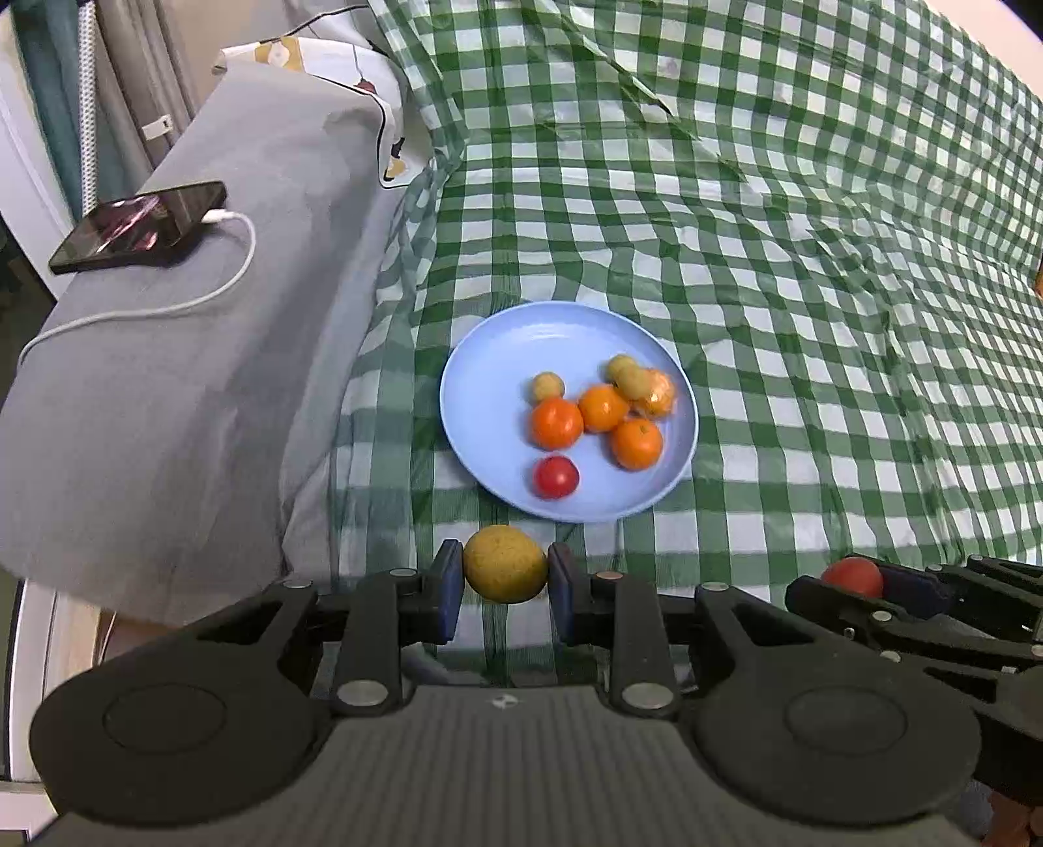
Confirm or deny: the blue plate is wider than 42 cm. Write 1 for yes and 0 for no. 0
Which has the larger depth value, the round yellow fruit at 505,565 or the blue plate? the blue plate
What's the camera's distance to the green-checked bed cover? roughly 54.6 cm
